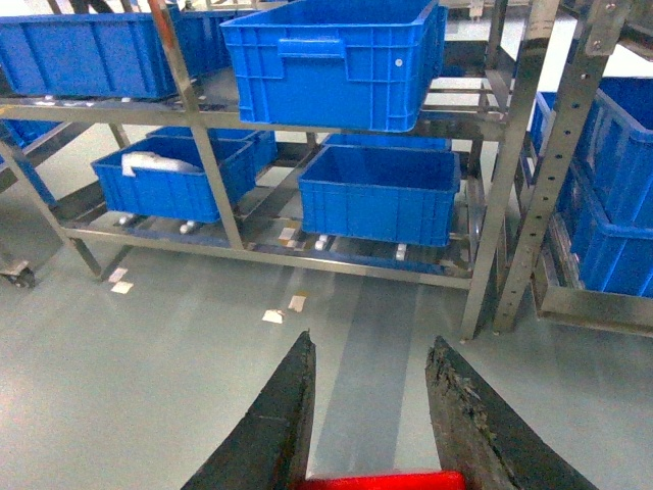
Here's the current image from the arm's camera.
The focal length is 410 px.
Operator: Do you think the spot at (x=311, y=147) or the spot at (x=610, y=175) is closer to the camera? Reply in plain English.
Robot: Depth-wise, of the spot at (x=311, y=147) and the spot at (x=610, y=175), the nearer is the spot at (x=610, y=175).
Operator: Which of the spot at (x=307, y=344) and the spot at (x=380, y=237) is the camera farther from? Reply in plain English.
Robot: Between the spot at (x=380, y=237) and the spot at (x=307, y=344), the one that lies farther from the camera is the spot at (x=380, y=237).
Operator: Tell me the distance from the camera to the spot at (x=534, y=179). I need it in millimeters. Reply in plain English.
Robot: The spot at (x=534, y=179) appears at a camera distance of 877 millimeters.
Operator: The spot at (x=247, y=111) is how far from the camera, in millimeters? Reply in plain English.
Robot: The spot at (x=247, y=111) sits 740 millimeters from the camera.
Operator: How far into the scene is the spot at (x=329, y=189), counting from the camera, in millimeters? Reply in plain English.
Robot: The distance from the camera to the spot at (x=329, y=189) is 1109 millimeters.
